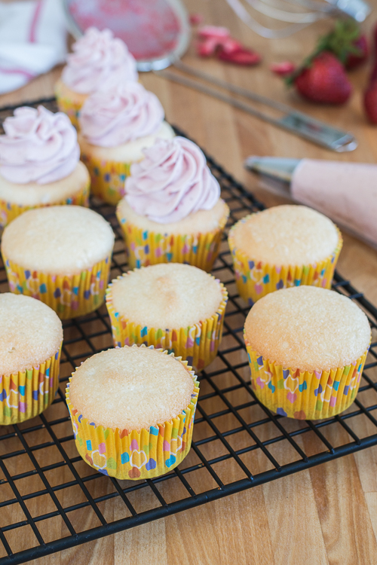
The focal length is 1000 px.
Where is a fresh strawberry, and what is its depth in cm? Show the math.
Location: (323, 80)
Endpoints: (298, 71), (350, 90)
Span in the image = √((350 - 298)² + (90 - 71)²) = 55 px
Actual span ≈ 4.5 cm
Distance = focal length · actual span / span in the image = 1000 · 4.5 / 55 = 81.8 cm
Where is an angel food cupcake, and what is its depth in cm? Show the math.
Location: (173, 208)
Endpoints: (171, 140), (173, 262)
Span in the image = √((173 - 171)² + (262 - 140)²) = 122 px
Actual span ≈ 7.3 cm
Distance = focal length · actual span / span in the image = 1000 · 7.3 / 122 = 59.8 cm
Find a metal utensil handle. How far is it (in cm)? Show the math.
Location: (285, 122)
Endpoints: (160, 71), (356, 146)
Span in the image = √((356 - 160)² + (146 - 71)²) = 210 px
Actual span ≈ 16.3 cm
Distance = focal length · actual span / span in the image = 1000 · 16.3 / 210 = 77.6 cm
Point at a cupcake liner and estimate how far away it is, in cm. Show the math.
Location: (135, 443)
Endpoints: (78, 449), (191, 437)
Span in the image = √((191 - 78)² + (449 - 437)²) = 114 px
Actual span ≈ 5.4 cm
Distance = focal length · actual span / span in the image = 1000 · 5.4 / 114 = 47.4 cm
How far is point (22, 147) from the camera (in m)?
0.621
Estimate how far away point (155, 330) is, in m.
0.521
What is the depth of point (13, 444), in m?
0.511
